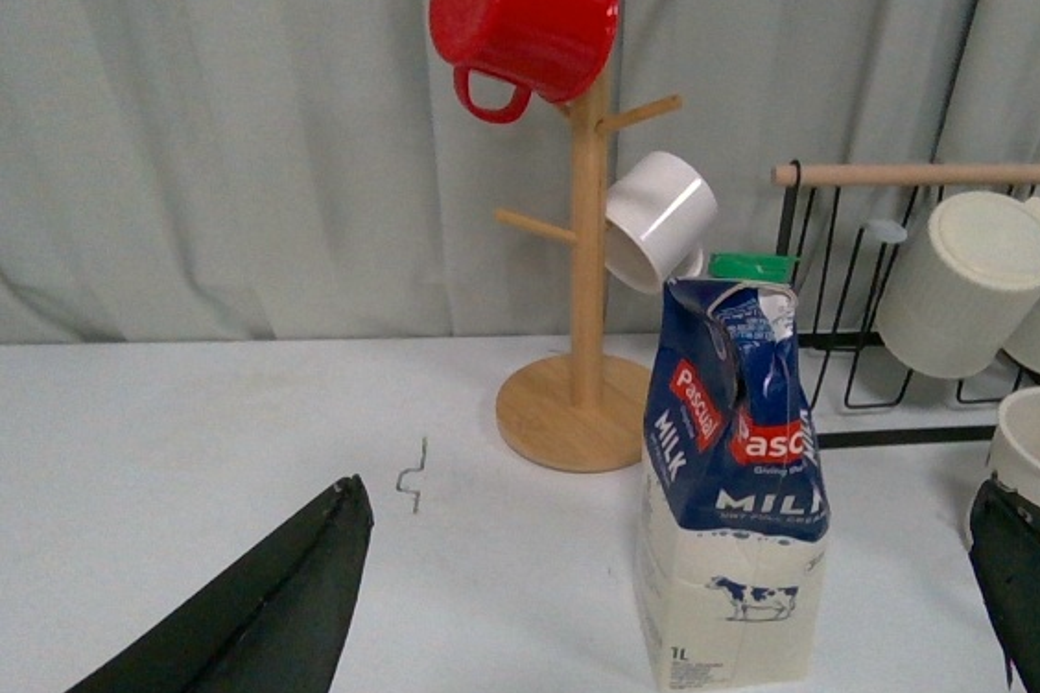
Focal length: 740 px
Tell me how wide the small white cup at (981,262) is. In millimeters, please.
74 millimeters

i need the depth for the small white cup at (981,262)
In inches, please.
16.1 inches

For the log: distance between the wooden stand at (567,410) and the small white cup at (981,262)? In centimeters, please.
27.2 centimeters

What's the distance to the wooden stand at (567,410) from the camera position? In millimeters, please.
509 millimeters

